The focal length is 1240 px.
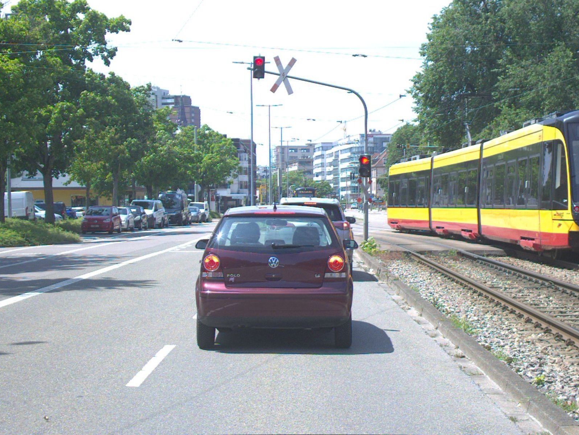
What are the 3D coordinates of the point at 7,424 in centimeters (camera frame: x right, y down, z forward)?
(-192, 140, 847)

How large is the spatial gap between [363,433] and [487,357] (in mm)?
3729

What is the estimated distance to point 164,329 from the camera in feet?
48.1

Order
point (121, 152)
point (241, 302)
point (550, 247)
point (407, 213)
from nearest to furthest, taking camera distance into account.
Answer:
1. point (241, 302)
2. point (550, 247)
3. point (407, 213)
4. point (121, 152)

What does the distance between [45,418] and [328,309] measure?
13.5 feet

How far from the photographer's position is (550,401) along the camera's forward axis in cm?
904

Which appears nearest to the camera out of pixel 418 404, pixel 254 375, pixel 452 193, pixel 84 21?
pixel 418 404

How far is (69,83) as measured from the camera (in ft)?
216

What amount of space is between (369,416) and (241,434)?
44.4 inches

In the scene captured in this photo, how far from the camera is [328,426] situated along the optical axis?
27.6ft

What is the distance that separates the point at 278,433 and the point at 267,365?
3.38 metres

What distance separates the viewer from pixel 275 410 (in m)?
8.99

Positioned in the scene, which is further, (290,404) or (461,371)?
(461,371)

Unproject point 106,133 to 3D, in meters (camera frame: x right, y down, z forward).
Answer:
(-11.02, -5.03, 74.80)

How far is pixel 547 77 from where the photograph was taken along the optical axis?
7967 cm

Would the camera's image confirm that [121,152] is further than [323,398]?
Yes

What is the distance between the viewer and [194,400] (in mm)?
9592

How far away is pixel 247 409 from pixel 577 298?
11.8m

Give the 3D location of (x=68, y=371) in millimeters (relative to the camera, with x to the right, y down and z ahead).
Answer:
(-1998, 1375, 11236)

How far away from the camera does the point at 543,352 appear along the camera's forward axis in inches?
507

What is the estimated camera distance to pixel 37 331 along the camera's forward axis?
14.3 metres

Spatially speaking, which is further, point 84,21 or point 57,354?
point 84,21

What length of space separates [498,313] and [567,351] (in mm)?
4270
